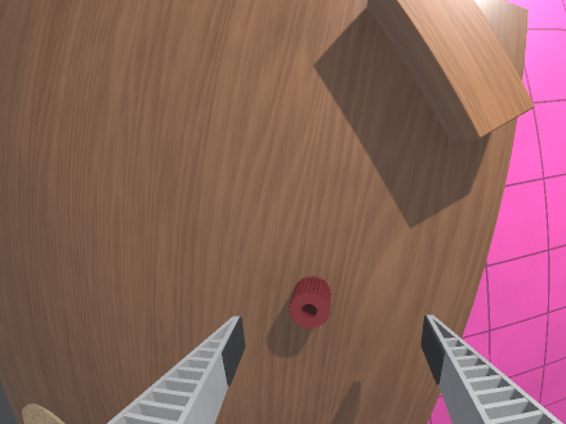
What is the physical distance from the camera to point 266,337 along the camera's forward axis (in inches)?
7.88

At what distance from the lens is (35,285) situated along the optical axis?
0.746 feet

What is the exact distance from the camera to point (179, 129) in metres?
0.187

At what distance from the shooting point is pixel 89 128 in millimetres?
196

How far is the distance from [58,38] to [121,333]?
0.210 meters

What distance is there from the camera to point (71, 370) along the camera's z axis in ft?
0.779

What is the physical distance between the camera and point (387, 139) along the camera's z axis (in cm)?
17.0

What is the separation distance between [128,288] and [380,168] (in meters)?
0.171

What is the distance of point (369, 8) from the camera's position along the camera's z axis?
0.157 meters

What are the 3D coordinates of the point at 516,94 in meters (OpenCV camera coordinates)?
(0.096, -0.052, 0.118)

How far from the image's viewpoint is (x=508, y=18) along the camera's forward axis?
0.146m

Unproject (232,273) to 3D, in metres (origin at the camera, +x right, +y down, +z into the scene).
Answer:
(-0.029, 0.035, 0.196)

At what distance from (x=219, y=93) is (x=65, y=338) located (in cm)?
22.0
